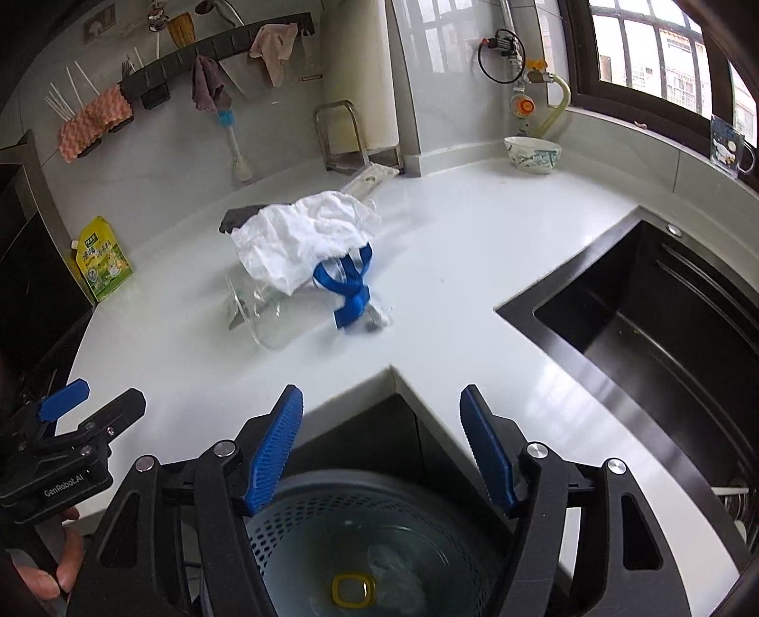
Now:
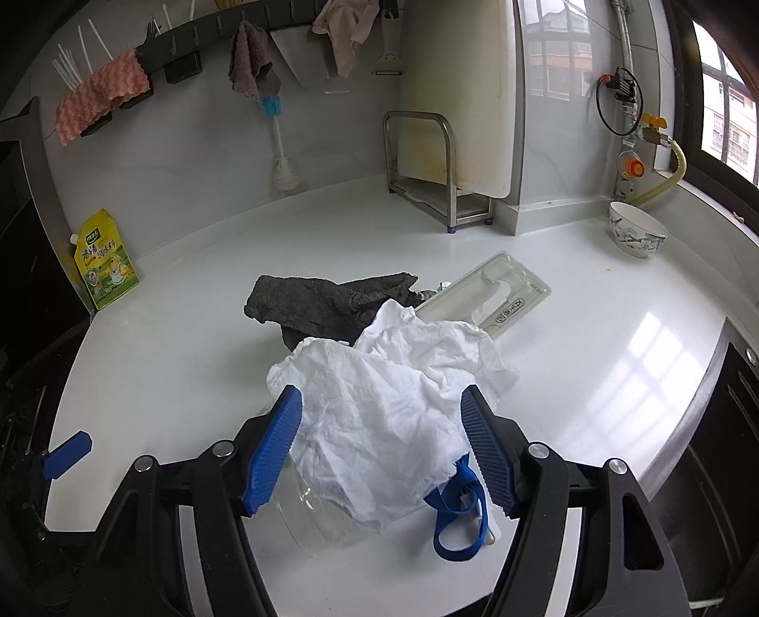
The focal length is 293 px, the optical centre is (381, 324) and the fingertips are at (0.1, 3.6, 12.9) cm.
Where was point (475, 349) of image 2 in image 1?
[350, 208]
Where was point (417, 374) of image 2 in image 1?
[312, 220]
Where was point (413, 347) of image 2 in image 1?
[309, 209]
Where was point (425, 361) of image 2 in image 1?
[316, 213]
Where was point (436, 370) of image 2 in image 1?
[323, 218]
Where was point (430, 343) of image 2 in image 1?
[318, 204]
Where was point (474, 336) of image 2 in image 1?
[348, 201]
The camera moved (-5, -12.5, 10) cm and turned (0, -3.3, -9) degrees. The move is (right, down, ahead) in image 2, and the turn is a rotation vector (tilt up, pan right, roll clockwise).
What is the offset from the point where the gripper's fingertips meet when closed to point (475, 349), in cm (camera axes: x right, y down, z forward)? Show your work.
Same point in image 1: (350, 208)
Lens distortion: too large to triangulate
Estimated depth ≈ 15.5 cm
Right of the camera ≈ 5.2 cm
Down from the camera ≈ 1.4 cm
From the fingertips = (right, down, depth) − fingertips = (5.2, 1.4, 15.5) − (0.1, 3.6, 12.9) = (5.1, -2.2, 2.6) cm
If I closed now, would that point be between the fingertips? no
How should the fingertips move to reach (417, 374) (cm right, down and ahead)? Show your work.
Same point in image 1: (312, 220)
Lens distortion: too large to triangulate
Estimated depth ≈ 13.8 cm
Right of the camera = (x − centre x) × depth ÷ focal length = (417 − 381) × 13.8 ÷ 293 = 1.7 cm
Down from the camera = (y − centre y) × depth ÷ focal length = (374 − 324) × 13.8 ÷ 293 = 2.4 cm
From the fingertips = (right, down, depth) − fingertips = (1.7, 2.4, 13.8) − (0.1, 3.6, 12.9) = (1.6, -1.2, 0.9) cm
If I closed now, would that point be between the fingertips? maybe
